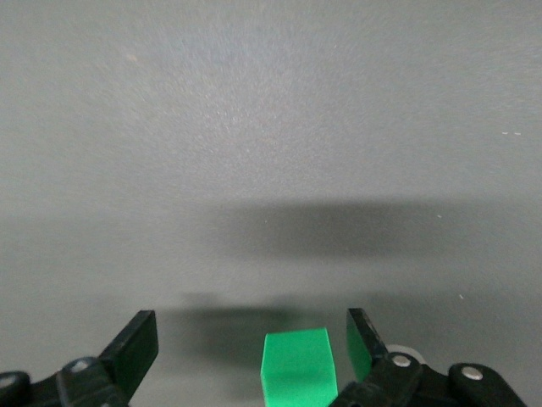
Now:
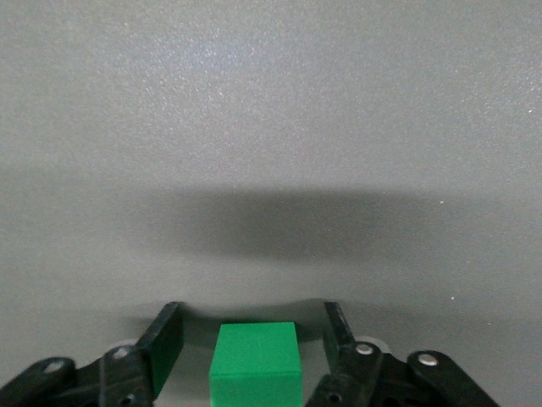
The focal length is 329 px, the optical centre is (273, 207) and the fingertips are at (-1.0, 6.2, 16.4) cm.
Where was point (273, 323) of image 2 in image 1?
[308, 331]
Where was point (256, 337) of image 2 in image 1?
[295, 343]
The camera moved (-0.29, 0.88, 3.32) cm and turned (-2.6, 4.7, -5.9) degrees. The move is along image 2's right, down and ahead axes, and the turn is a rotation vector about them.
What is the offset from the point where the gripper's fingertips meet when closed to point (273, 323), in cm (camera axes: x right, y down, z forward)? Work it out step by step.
In image 1: (308, 331)
Lens distortion: small
Corrected for the turn = (308, 331) rotated by (2.6, -4.7, 5.9) degrees = (269, 315)
Shift in y = 315 - 323 = -8 px, too small to triangulate
Depth by eye ~ 14.9 cm
Right of the camera = (x - centre x) * depth / focal length = (273 - 273) * 14.9 / 329 = 0.0 cm
Down from the camera = (y - centre y) * depth / focal length = (323 - 207) * 14.9 / 329 = 5.3 cm
From the fingertips = (right, down, depth) - fingertips = (0.0, 5.3, 14.9) - (-1.0, 6.2, 16.4) = (1.0, -0.9, -1.5) cm
Would the fingertips close on that exact spot? maybe
